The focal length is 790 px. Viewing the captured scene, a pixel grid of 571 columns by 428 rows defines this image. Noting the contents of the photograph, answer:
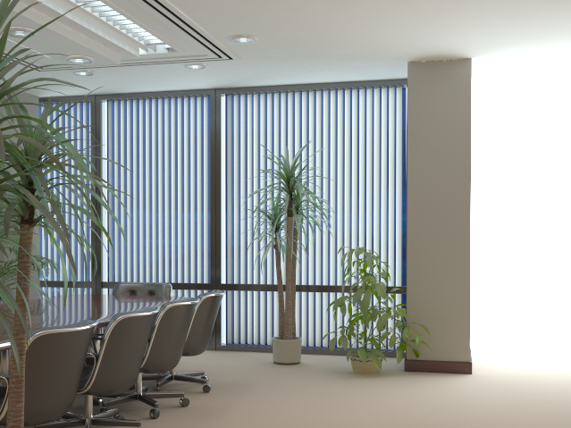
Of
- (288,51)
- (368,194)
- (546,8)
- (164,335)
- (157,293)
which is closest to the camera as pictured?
(164,335)

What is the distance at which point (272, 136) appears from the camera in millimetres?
9174

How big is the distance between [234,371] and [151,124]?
3.37 metres

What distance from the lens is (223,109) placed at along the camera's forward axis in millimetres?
9267

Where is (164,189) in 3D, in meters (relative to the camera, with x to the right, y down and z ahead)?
(-1.45, -0.29, 9.44)

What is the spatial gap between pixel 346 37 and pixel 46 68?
3.10 meters

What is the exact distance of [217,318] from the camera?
909 centimetres

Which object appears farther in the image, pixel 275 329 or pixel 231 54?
pixel 275 329

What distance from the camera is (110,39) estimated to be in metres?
6.50

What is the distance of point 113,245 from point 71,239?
58 centimetres

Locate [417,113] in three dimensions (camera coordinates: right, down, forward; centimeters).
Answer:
(129, -98, 783)

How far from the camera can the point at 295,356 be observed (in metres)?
8.12

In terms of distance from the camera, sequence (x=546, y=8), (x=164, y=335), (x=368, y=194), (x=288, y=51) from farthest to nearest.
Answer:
(x=368, y=194), (x=288, y=51), (x=546, y=8), (x=164, y=335)

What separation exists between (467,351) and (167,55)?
4040mm

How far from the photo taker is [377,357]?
7.42 m

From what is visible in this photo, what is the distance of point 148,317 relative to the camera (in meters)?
5.05

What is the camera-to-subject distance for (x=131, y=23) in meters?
6.40

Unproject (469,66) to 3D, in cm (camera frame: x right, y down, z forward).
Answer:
(176, -141, 774)

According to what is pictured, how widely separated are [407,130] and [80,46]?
3.82 metres

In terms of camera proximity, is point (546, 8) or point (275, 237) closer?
point (546, 8)

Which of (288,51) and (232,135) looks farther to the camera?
(232,135)

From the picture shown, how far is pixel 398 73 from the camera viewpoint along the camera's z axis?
8.43 meters

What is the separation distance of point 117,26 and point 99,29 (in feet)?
0.78
